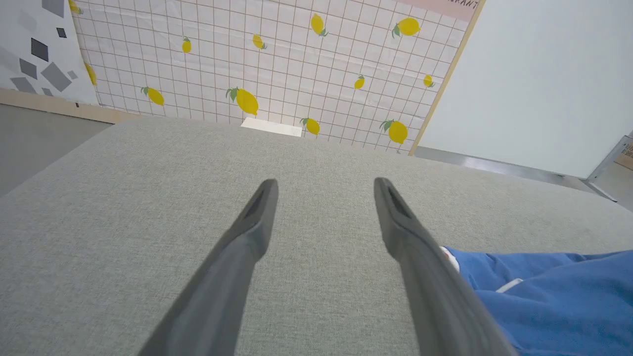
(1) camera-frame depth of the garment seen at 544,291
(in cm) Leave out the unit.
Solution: 19.4
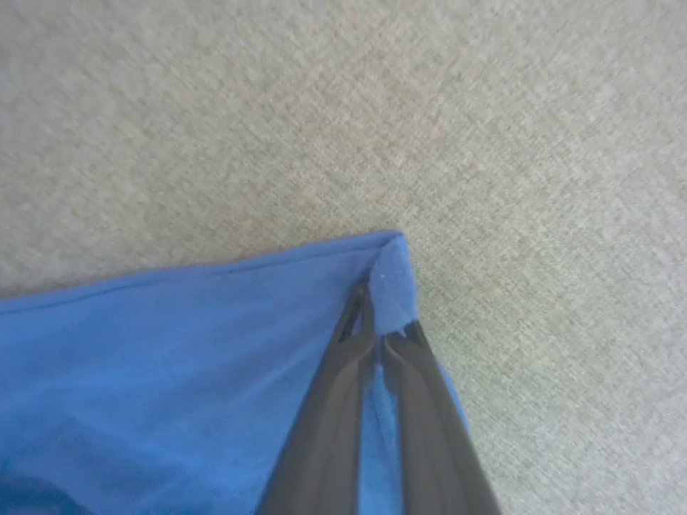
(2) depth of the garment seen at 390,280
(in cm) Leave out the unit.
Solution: 9.0
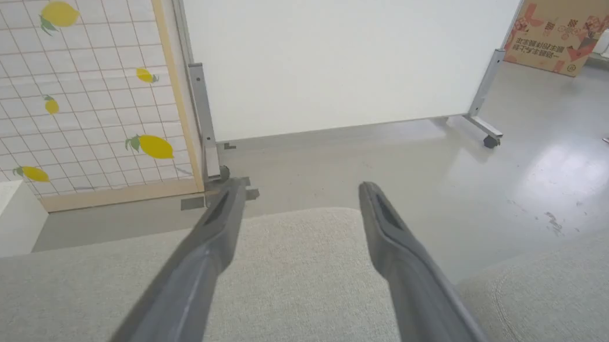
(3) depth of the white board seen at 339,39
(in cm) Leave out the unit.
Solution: 93.1
